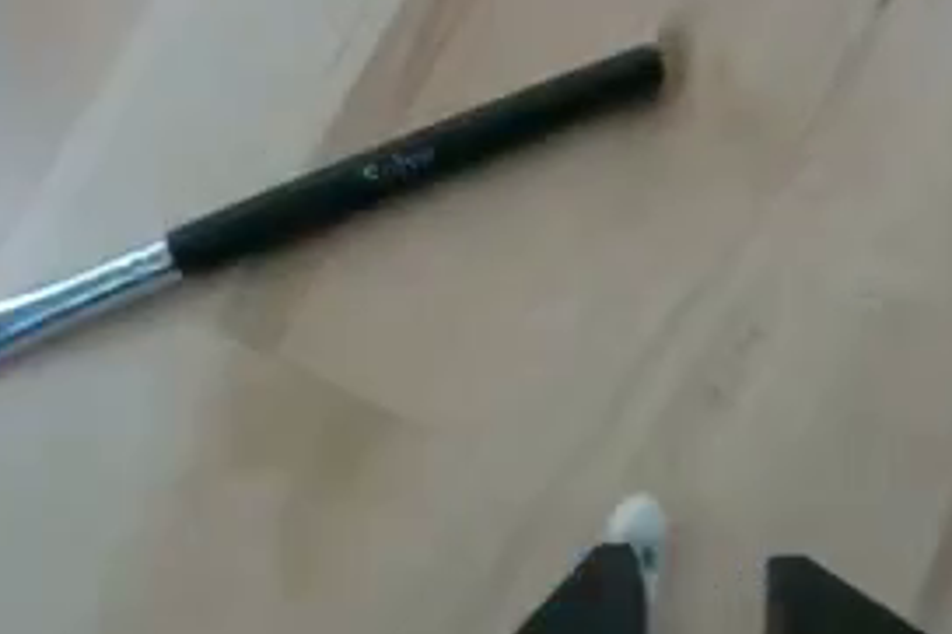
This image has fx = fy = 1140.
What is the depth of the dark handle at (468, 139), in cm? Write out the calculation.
Physical size ≈ 8.4 cm
Edge pixels: (172, 258), (663, 62)
Size in pixels = sqrt((663 - 172)^2 + (258 - 62)^2) = 529 px
Depth = focal length * physical size / size in pixels = 1140 * 8.4 / 529 = 18.1 cm
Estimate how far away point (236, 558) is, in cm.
17.0
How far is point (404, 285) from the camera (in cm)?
17.8
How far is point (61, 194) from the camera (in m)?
0.193
